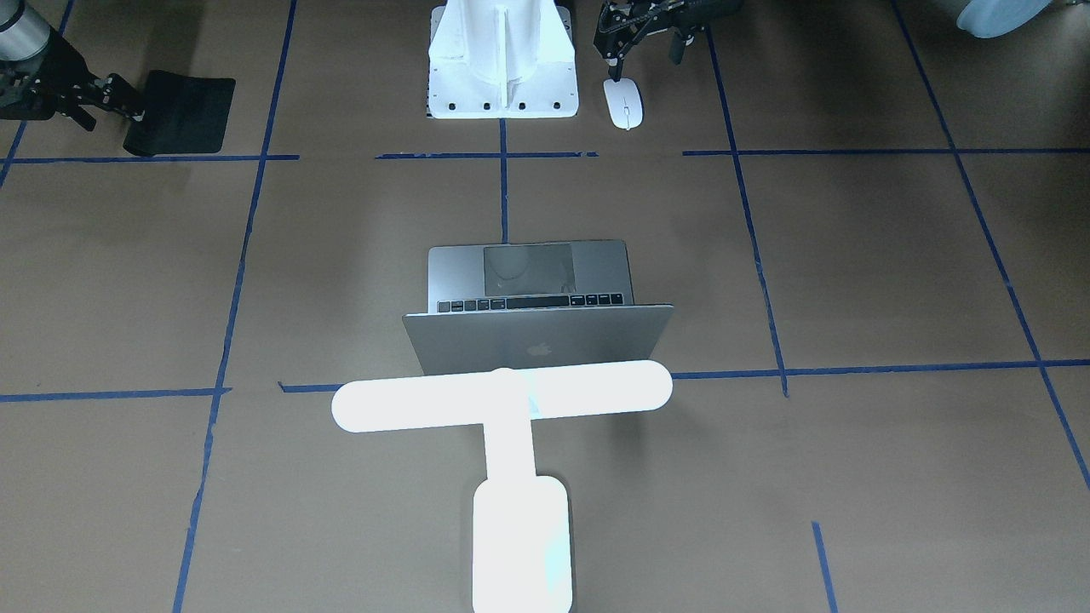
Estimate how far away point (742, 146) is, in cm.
102.8
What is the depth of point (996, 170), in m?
1.03
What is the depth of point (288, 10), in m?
1.12
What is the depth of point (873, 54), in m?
1.14
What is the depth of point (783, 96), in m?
1.08
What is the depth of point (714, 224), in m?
0.96
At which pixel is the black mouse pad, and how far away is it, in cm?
(175, 113), 100.2 cm
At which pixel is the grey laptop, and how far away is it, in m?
(502, 304), 0.873 m
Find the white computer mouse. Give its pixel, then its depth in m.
(623, 97), 1.027 m
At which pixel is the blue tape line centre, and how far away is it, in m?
(504, 191), 0.965 m
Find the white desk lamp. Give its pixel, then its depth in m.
(522, 547), 0.427 m
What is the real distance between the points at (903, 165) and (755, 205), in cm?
29.2
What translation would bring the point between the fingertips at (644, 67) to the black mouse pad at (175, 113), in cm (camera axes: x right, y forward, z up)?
-76.1, 22.5, 1.5
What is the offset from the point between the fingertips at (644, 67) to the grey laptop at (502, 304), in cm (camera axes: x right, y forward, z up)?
-19.4, 9.7, -31.1
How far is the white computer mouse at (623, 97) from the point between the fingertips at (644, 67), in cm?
25.7
